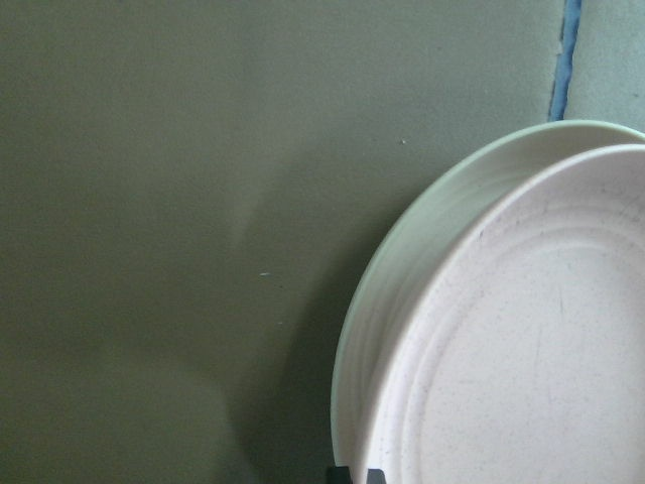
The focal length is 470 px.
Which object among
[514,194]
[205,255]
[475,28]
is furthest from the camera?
[475,28]

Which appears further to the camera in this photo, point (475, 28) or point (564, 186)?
point (475, 28)

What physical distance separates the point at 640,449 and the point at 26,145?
0.28 metres

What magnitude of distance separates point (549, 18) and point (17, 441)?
0.29m

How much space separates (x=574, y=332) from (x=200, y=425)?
0.529ft

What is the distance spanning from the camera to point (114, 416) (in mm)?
183

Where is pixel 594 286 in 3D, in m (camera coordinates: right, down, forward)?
(0.115, 0.018, 0.199)

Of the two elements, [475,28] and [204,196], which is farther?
[475,28]

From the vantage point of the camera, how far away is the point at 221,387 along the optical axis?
19.5 centimetres

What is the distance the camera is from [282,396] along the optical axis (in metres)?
0.20

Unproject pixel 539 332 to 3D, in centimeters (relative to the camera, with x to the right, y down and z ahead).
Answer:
(8.8, 3.6, 19.1)

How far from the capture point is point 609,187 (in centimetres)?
18.1

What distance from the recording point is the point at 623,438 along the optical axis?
20.8 cm

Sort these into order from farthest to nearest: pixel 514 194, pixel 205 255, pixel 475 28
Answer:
pixel 475 28 > pixel 205 255 > pixel 514 194

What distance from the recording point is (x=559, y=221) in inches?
7.28

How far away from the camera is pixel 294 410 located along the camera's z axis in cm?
20.5

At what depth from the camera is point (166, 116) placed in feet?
0.58

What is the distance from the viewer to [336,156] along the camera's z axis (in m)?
0.20

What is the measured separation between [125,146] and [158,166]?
0.01 m

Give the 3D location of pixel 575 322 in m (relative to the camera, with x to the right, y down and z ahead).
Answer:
(0.107, 0.033, 0.197)

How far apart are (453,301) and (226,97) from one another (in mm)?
117

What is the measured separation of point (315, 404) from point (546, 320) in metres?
0.10
